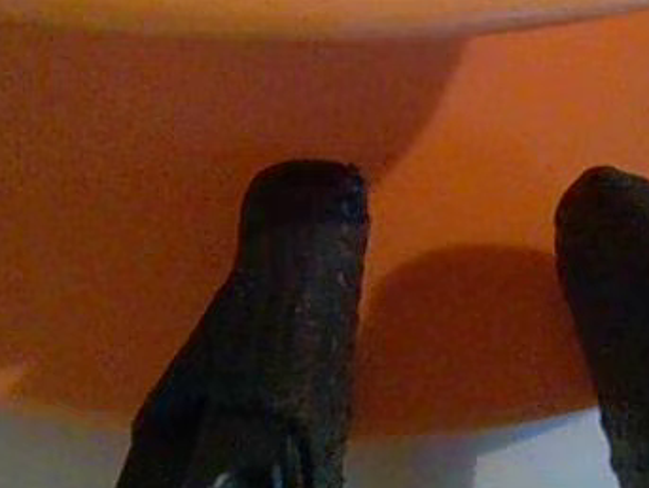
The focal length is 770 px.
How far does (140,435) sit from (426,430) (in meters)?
0.035

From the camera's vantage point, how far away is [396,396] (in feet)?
0.298

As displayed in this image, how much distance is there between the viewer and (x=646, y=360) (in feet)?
0.232

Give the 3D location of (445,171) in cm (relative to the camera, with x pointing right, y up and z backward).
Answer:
(1.8, 1.1, -11.2)

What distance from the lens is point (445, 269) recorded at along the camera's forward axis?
103mm

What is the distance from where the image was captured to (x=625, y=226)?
79mm

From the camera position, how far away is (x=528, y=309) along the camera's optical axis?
3.81 inches

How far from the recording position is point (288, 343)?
6.7cm

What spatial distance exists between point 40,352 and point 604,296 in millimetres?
64

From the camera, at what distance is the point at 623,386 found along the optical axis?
7.6 cm

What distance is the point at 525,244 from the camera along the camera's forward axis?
10.4cm

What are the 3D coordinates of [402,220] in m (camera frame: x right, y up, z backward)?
(0.011, 0.003, -0.108)

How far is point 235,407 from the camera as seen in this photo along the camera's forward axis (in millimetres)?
63

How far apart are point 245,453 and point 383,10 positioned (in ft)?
0.114

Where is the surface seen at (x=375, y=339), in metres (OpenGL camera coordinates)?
(0.006, -0.012, -0.097)

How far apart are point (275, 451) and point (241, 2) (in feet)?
0.110
